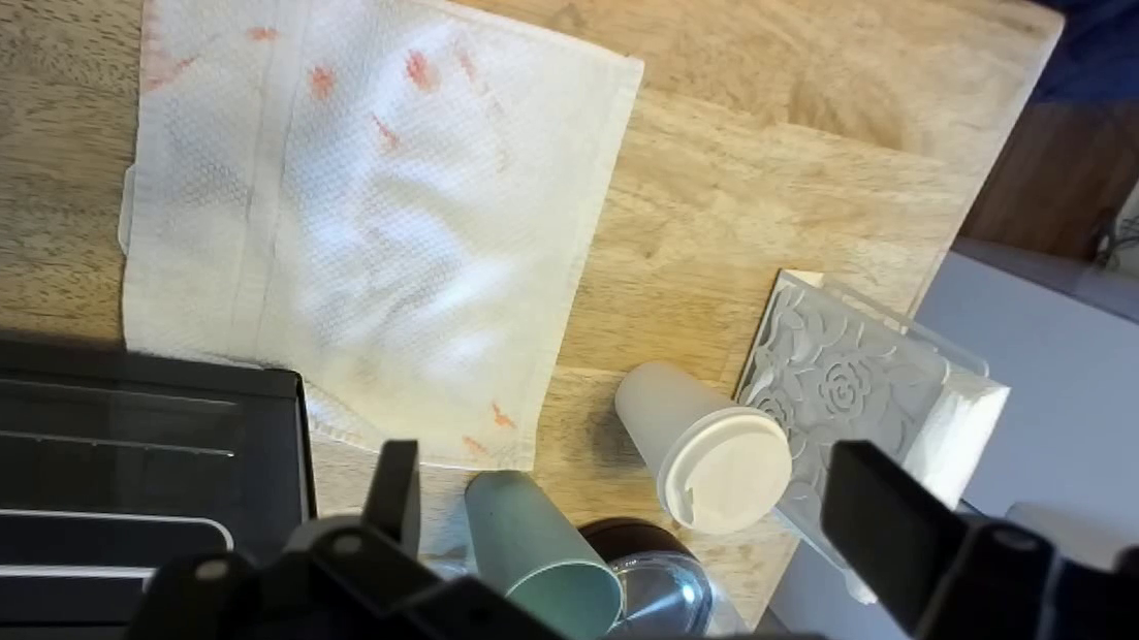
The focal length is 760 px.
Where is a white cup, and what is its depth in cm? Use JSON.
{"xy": [709, 442], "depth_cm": 45.9}
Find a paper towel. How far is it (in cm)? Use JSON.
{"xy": [379, 135], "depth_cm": 41.9}
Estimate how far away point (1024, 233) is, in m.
1.60
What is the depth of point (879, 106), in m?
0.50
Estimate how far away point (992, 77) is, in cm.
51.2
